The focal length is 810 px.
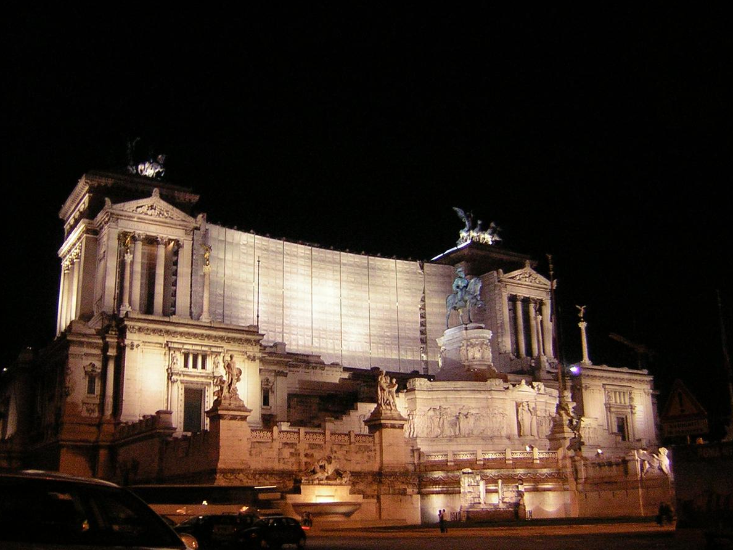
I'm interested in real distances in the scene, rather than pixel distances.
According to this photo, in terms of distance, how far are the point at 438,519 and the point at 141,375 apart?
23296 mm

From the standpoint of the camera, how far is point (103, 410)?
169ft

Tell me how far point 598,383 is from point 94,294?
138ft

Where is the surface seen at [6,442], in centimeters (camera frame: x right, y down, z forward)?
(-2438, 1134, 5478)

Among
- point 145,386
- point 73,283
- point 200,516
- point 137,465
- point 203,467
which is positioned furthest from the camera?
point 73,283

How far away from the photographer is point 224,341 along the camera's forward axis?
55.5 meters

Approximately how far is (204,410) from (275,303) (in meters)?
19.3

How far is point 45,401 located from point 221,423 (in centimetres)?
2475

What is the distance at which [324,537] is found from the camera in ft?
98.6

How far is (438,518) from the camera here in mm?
38583

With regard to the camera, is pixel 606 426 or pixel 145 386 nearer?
pixel 145 386

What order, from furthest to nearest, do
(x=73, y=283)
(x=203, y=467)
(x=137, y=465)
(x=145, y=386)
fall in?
1. (x=73, y=283)
2. (x=145, y=386)
3. (x=137, y=465)
4. (x=203, y=467)

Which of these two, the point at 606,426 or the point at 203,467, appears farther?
the point at 606,426

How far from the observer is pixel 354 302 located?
7794 cm

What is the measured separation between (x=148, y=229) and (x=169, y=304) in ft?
19.3

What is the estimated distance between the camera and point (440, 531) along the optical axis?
30.6 m

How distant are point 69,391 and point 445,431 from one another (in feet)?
78.2

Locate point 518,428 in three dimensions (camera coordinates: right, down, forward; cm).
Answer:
(1018, 1025, 5408)

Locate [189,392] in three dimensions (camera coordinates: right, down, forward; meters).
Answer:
(-11.92, 7.92, 54.50)

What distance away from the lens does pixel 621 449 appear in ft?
202

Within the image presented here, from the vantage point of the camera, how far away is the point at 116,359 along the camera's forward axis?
173ft

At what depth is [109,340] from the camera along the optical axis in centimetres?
5266

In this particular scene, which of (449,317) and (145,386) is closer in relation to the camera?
(145,386)
